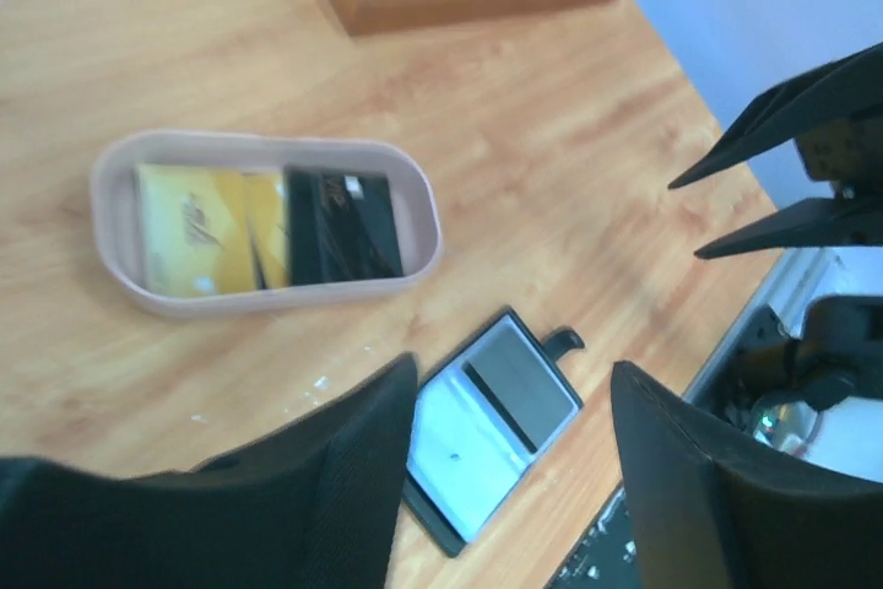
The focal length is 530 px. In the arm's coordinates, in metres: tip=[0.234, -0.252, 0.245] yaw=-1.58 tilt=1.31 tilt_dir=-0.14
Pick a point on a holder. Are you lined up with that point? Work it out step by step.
Holder: at (492, 423)
Going straight down, the gripper lands at: (353, 452)
Offset right in the image: about 0.094 m
Offset up in the image: about 0.027 m
Image right, in the arm's axes = (cos(yaw), sin(yaw)) = (cos(-1.58), sin(-1.58)) = (-0.009, -1.000)
Image up, in the arm's axes = (-sin(yaw), cos(yaw)) = (1.000, -0.009)
Move = offset right * image right + offset up * image up = 0.094 * (-0.009, -1.000) + 0.027 * (1.000, -0.009) = (0.026, -0.094) m
Goal = tip + move = (0.234, -0.252) + (0.026, -0.094) = (0.260, -0.346) m
Distance to move = sqrt(0.026^2 + (-0.094)^2) = 0.098 m
Lined up (within 0.02 m)? 0.098 >= 0.02, so no
